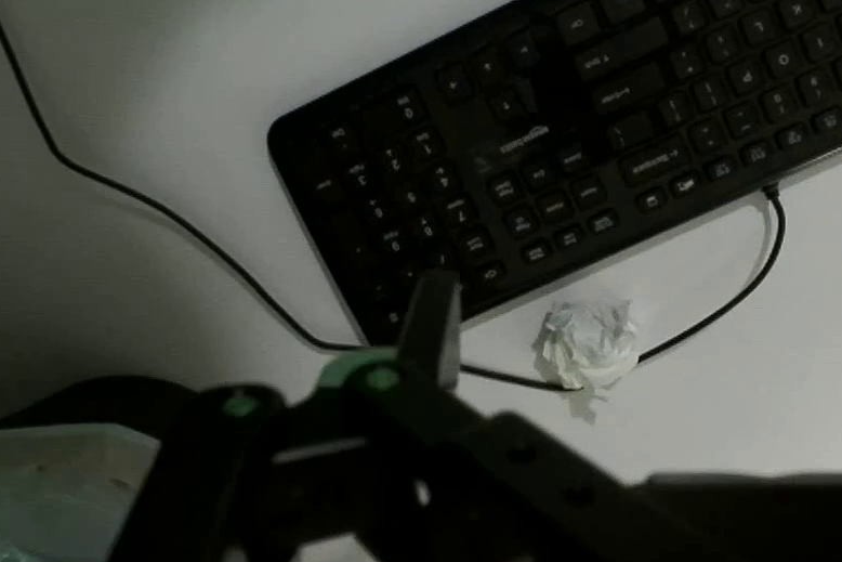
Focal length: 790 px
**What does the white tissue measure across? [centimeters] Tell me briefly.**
Side to side, the width of the white tissue is about 5.2 cm.

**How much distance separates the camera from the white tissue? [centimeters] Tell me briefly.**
The white tissue lies at roughly 42.0 cm from the camera.

